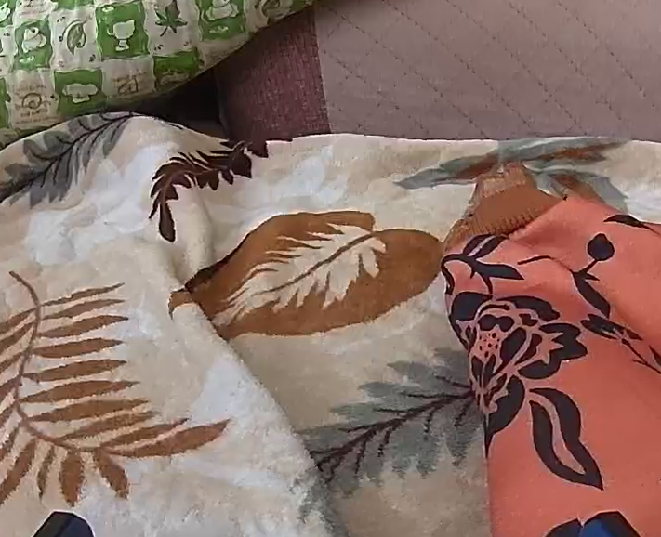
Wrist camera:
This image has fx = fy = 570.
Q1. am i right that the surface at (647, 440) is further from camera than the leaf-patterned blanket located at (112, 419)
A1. no

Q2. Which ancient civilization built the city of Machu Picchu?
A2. the Inca

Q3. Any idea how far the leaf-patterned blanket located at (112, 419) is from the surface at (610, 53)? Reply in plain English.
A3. Somewhere around 0.48 m.

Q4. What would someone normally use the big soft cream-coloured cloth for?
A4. keeping warm

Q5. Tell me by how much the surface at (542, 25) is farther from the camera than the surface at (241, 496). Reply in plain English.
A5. Approximately 0.24 m.

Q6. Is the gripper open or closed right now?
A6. The gripper is open, with its two tips far apart.

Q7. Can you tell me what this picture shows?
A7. A cream blanket with brown and grey leaves lies in front of a mauve quilted surface, with a coral fabric item with dark flowers on the right and a green-and-white patterned fabric at the top left.

